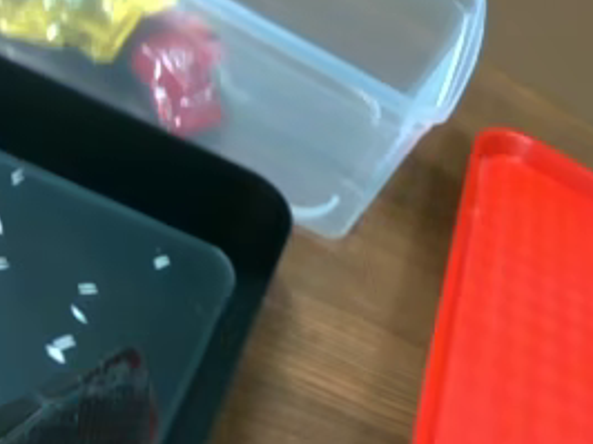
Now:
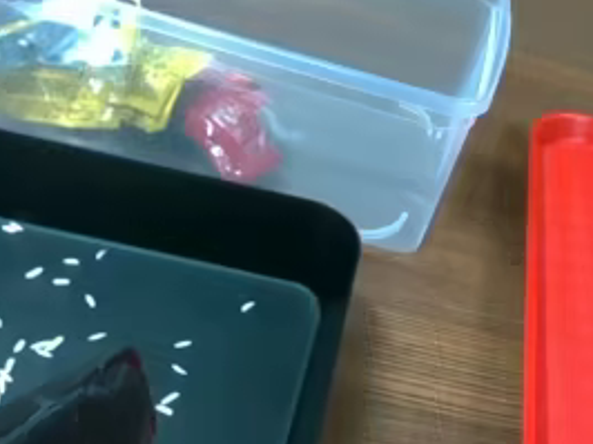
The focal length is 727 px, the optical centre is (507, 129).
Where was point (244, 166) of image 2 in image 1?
[185, 116]
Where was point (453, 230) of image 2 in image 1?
[381, 226]
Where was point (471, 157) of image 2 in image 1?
[414, 159]
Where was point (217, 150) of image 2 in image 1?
[161, 94]
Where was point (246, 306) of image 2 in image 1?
[160, 261]
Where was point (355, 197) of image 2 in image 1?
[290, 172]
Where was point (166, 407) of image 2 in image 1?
[64, 355]
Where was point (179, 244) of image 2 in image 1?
[102, 183]
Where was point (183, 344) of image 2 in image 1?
[88, 289]
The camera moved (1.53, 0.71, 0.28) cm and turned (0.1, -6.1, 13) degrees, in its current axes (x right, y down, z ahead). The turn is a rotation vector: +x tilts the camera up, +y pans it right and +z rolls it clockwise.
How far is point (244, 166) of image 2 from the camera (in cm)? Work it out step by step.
In image 1: (185, 116)
Lens distortion: small
With the camera's turn undone = (185, 116) rotated by (-0.1, 6.1, -13) degrees = (278, 179)
Disparity in x = 278 - 244 = 34 px
Pixels from centre = 278 - 507 = -229 px
Depth = (focal length × move right - pixels from centre × move ahead) / disparity = (727 × 1.53 - (-229) × 0.28) / 34 = (1112.31 - (-64.12)) / 34 = 1176.43 / 34 = 34.6 cm
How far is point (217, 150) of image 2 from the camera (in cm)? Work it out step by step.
In image 1: (161, 94)
Lens distortion: small
With the camera's turn undone = (161, 94) rotated by (-0.1, 6.1, -13) degrees = (252, 164)
Disparity in x = 252 - 217 = 35 px
Pixels from centre = 252 - 507 = -255 px
Depth = (focal length × move right - pixels from centre × move ahead) / disparity = (727 × 1.53 - (-255) × 0.28) / 35 = (1112.31 - (-71.4)) / 35 = 1183.71 / 35 = 33.8 cm
